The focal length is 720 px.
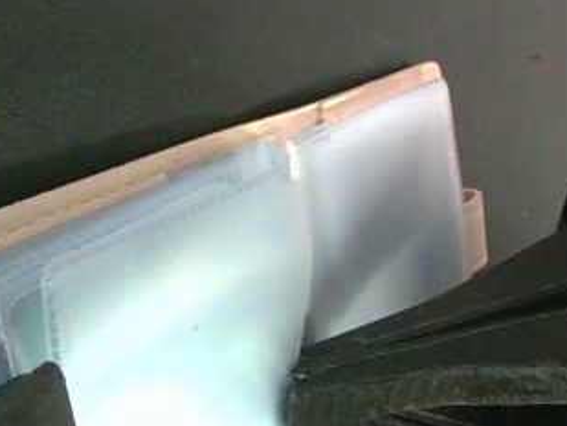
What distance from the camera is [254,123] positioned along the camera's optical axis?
5.76 inches

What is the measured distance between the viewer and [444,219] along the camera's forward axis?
19.4 centimetres

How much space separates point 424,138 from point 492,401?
0.073 metres

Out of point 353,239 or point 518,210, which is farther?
point 518,210

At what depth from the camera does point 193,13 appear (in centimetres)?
13.5

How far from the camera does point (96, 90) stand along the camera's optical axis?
0.121 meters

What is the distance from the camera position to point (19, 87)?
0.366 ft

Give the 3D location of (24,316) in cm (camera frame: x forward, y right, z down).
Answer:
(10.5, -3.5, 1.4)

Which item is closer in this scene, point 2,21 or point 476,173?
point 2,21

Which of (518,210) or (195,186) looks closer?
(195,186)

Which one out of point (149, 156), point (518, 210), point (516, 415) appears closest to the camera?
point (149, 156)

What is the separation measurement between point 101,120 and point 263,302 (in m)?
0.046

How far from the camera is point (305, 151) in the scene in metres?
0.149

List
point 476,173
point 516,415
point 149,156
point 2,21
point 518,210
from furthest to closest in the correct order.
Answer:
point 518,210, point 476,173, point 516,415, point 149,156, point 2,21

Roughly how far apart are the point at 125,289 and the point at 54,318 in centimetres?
1.3

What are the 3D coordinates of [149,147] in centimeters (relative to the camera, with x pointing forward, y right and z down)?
(13.0, -2.3, -1.2)

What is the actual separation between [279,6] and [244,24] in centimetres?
1.2

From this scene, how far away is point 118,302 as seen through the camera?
11.8 cm

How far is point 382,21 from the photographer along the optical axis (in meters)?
0.183

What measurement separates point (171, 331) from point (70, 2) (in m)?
0.055

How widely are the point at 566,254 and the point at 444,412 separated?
44 mm

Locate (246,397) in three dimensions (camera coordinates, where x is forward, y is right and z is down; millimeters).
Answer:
(141, -6, 35)

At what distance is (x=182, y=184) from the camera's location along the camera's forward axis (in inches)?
4.99
